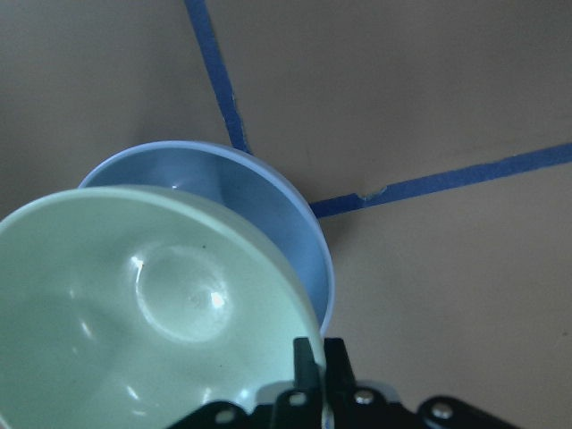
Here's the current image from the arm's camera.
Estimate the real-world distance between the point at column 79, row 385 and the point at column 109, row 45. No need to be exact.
169 mm.

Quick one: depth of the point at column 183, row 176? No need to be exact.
208 mm.

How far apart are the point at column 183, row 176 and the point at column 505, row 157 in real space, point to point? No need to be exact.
163 mm.

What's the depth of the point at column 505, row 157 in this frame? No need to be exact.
211 mm.

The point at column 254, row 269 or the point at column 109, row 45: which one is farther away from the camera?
The point at column 109, row 45.

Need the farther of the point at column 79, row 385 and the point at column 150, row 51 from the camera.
The point at column 150, row 51.

